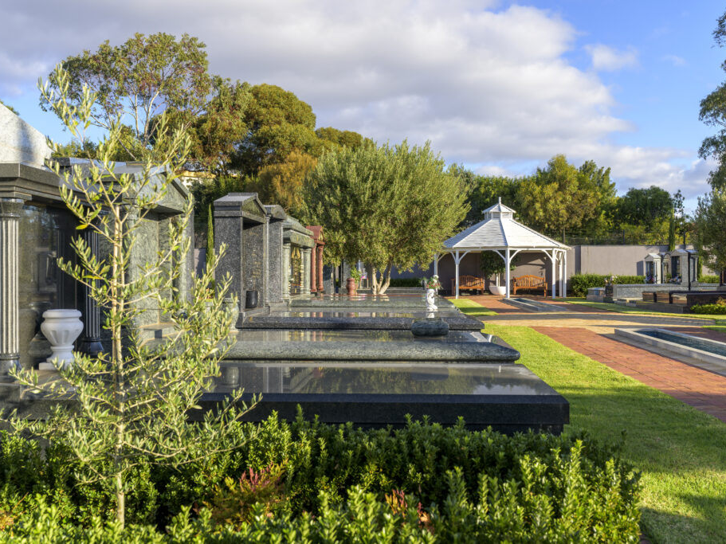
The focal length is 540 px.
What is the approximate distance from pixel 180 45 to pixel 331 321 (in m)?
26.1

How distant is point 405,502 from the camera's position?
9.81ft

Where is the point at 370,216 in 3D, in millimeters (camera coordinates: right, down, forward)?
(223, -1706, 16562)

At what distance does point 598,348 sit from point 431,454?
9532 millimetres

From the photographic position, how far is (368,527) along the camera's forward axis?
2338mm

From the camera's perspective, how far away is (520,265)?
35230mm

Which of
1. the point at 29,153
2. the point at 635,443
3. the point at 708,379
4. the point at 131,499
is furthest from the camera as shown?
the point at 708,379

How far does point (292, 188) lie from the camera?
1223 inches

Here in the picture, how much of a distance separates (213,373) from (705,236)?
77.1ft

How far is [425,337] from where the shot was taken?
7978 mm

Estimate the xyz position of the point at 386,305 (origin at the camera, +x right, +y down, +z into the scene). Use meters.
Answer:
(0.59, 0.85, 13.72)

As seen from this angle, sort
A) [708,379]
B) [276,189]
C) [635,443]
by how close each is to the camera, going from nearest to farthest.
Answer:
[635,443]
[708,379]
[276,189]

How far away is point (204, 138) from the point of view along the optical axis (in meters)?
33.3

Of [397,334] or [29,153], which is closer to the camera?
[29,153]

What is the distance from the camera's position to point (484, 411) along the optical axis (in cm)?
436

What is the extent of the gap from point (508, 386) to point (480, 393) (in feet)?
1.43

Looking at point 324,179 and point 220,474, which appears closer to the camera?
point 220,474

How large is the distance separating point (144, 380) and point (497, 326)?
13.8 metres

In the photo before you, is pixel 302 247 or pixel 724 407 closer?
pixel 724 407

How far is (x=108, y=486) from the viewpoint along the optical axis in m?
2.93

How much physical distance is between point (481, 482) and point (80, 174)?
2479 mm

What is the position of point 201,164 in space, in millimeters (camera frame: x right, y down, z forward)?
(-10290, -6856, 34826)

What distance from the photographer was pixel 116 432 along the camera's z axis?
2.74m
